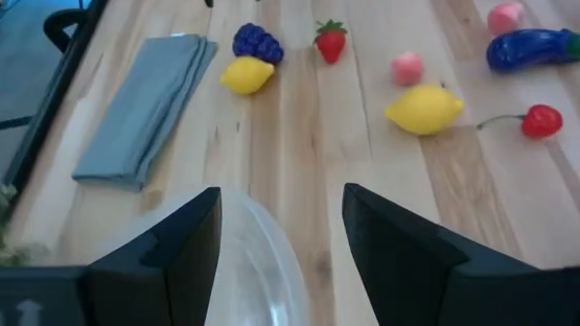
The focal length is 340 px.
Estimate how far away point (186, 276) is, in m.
0.068
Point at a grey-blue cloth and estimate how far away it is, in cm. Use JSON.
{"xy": [163, 79], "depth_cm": 45.8}
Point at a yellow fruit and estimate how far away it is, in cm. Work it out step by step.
Position in the image: (427, 107)
Endpoints: (403, 94), (448, 125)
Size in pixels = √((448 − 403)² + (125 − 94)²) = 55 px
Real size ≈ 4.5 cm
Distance = focal length × real size ÷ size in pixels = 340 × 4.5 ÷ 55 = 27.8 cm
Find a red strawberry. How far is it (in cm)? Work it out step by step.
Position in the image: (330, 40)
Endpoints: (326, 61), (333, 21)
Size in pixels = √((333 − 326)² + (61 − 21)²) = 41 px
Real size ≈ 4.5 cm
Distance = focal length × real size ÷ size in pixels = 340 × 4.5 ÷ 41 = 37.3 cm
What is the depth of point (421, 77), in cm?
34.8
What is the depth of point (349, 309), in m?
0.259
